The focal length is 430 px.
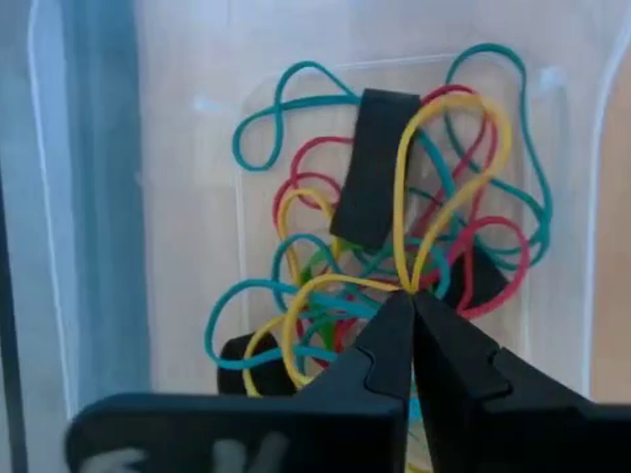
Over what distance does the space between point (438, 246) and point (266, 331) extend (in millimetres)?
73

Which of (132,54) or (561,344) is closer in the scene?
(561,344)

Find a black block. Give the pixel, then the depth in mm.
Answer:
(367, 164), 137 mm

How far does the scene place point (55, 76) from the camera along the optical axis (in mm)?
199

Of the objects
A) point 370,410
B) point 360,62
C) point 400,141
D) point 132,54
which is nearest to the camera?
point 370,410

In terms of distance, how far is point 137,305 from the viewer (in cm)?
20.0

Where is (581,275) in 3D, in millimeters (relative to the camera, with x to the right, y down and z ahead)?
(95, 14, 142)

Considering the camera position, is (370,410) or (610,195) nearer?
(370,410)

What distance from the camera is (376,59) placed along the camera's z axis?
157 mm

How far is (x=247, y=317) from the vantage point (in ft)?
0.604

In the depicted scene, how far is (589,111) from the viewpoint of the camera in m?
0.136

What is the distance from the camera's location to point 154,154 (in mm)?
192

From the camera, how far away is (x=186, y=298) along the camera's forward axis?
194 millimetres

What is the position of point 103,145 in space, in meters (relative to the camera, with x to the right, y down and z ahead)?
(-0.090, -0.039, 0.191)

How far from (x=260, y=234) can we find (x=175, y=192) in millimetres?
44

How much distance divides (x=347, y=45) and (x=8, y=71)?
0.159m

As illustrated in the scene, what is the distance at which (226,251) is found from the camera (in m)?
0.185

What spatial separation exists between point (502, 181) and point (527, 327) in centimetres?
5.4

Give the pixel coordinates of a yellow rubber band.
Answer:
[455, 143]
